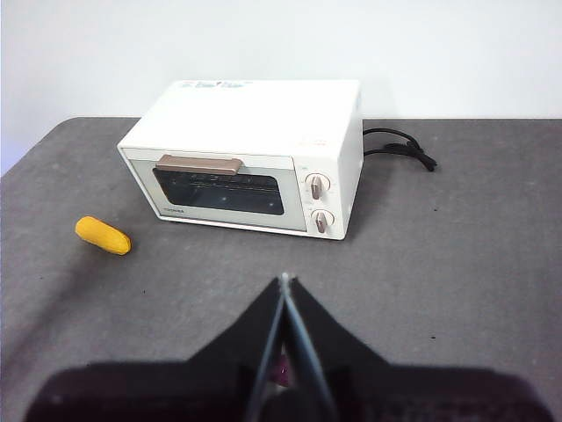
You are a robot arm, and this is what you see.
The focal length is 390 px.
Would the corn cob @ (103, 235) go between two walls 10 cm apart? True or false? true
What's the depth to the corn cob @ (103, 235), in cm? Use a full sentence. The z-distance from the camera to the corn cob @ (103, 235) is 73.1 cm.
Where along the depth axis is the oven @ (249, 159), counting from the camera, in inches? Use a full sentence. The distance from the camera to the oven @ (249, 159) is 22.8 in.
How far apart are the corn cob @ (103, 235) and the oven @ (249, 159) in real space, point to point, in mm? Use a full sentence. Taking depth into account, the corn cob @ (103, 235) and the oven @ (249, 159) are 344 mm apart.
